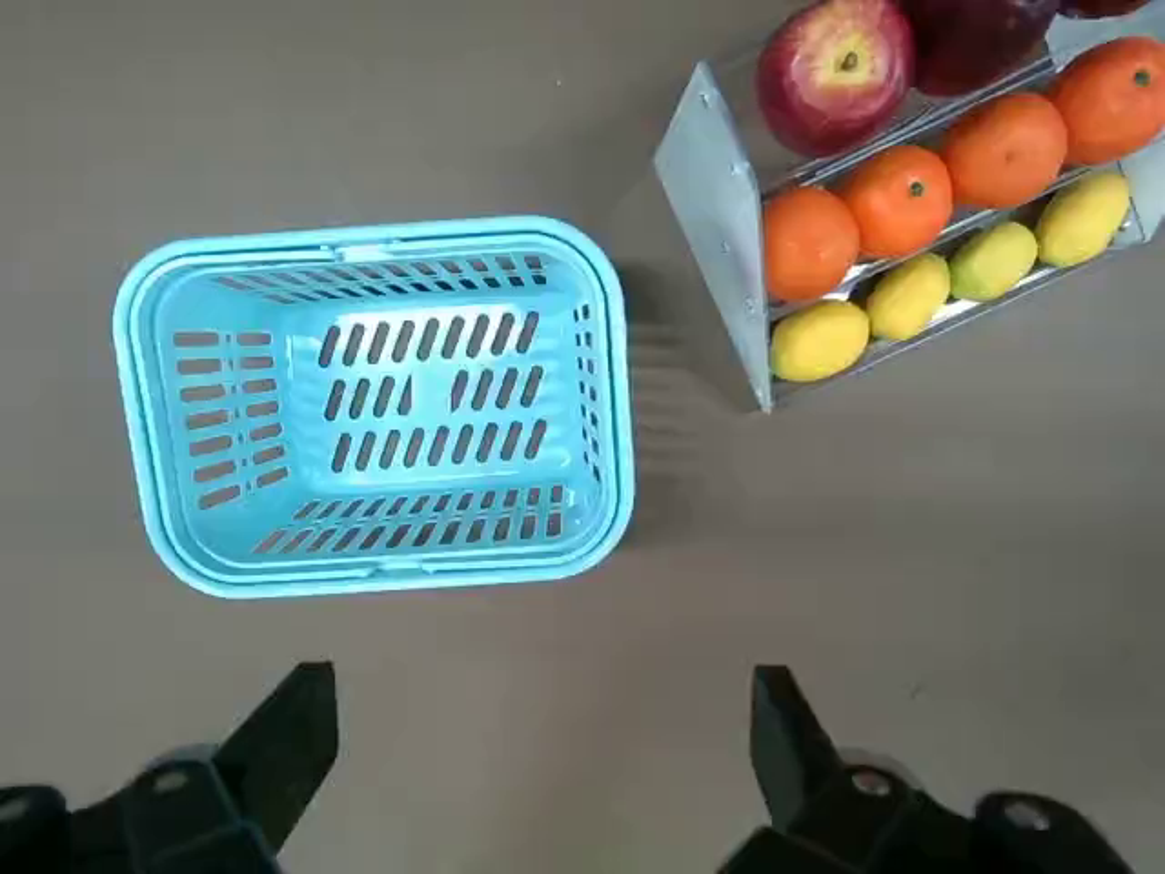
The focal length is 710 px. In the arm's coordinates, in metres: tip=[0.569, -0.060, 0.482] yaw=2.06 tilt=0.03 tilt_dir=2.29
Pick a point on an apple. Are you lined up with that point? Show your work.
Apple: pixel (834, 68)
Where the gripper would land: (571, 439)
Offset right in the image ≈ 0.136 m
Offset up in the image ≈ 0.214 m
Image right, in the arm's axes = (cos(yaw), sin(yaw)) = (cos(2.06), sin(2.06)) = (-0.470, 0.883)
Image up, in the arm's axes = (-sin(yaw), cos(yaw)) = (-0.883, -0.470)
Move = offset right · image right + offset up · image up = 0.136 · (-0.470, 0.883) + 0.214 · (-0.883, -0.470) = (-0.253, 0.020) m
New position = tip + move = (0.569, -0.060) + (-0.253, 0.020) = (0.316, -0.040) m
Length of the move = √((-0.253)² + 0.020²) = 0.254 m
Lined up (within 0.02 m)? 0.254 ≥ 0.02, so no
